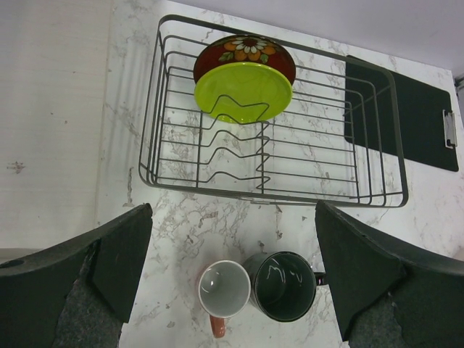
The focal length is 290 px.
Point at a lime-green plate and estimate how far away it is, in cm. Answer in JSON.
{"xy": [249, 92], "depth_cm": 42.4}
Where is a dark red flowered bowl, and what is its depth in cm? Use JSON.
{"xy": [234, 48], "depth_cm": 38.5}
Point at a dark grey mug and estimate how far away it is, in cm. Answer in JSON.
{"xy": [284, 280], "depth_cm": 45.9}
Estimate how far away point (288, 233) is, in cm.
49.1
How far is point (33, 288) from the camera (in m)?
0.062
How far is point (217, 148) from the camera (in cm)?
49.0
